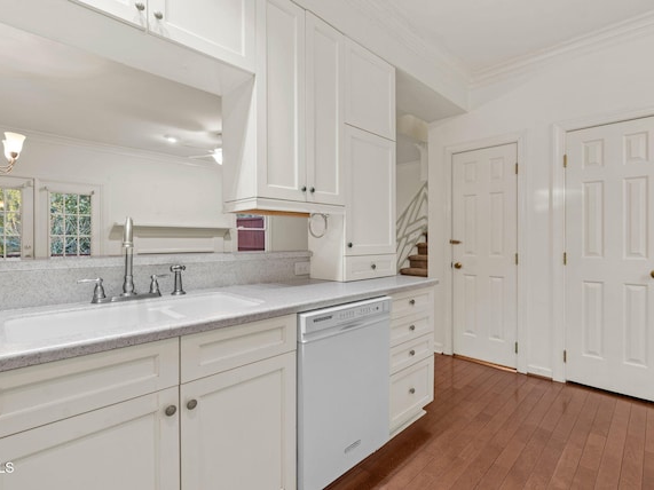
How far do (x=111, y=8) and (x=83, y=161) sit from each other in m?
0.69

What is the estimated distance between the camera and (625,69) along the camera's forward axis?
2.44m

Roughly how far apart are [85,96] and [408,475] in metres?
2.40

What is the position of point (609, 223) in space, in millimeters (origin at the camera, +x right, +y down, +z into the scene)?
(2143, -160, 2491)

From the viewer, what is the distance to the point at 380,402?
182 centimetres

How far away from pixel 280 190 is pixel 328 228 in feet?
1.83

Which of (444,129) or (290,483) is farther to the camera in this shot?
(444,129)

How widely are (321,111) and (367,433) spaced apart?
178cm

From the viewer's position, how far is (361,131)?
2238 mm

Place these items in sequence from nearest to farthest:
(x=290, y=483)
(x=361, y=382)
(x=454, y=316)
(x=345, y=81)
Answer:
(x=290, y=483) < (x=361, y=382) < (x=345, y=81) < (x=454, y=316)

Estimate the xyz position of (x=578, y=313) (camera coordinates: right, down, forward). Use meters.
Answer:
(2.03, 0.55, 2.66)

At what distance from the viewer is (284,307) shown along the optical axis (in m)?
1.41

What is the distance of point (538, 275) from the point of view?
2850 millimetres

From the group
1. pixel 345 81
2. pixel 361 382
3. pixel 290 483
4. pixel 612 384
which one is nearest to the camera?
pixel 290 483

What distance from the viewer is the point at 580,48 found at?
8.60ft

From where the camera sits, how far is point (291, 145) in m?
1.87

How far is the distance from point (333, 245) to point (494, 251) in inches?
69.1

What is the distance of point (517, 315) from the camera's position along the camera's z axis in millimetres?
2978

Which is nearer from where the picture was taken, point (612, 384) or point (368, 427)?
point (368, 427)

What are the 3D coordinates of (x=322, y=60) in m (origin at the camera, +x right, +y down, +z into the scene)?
(-0.02, -1.08, 2.01)

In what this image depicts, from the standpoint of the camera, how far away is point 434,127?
3.52 m

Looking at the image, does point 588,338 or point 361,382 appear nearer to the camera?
point 361,382

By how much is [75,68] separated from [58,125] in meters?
0.26
